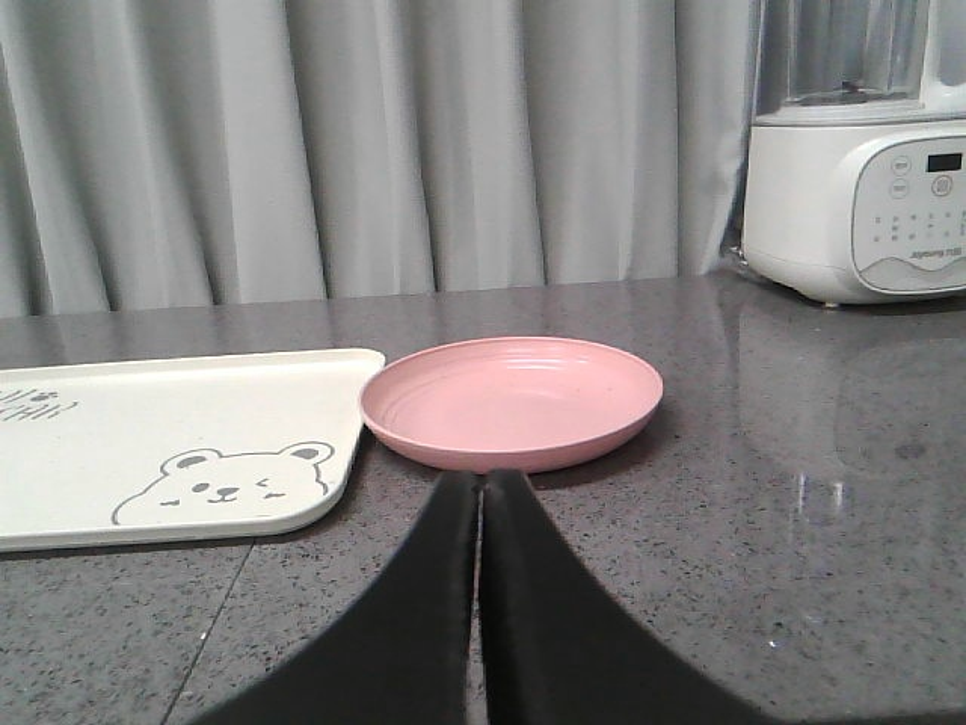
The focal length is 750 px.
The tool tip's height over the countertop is 139 mm.
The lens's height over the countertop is 204 mm.
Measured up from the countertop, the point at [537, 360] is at 17 mm.
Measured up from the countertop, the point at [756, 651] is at 0 mm.
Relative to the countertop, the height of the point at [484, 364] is 16 mm.
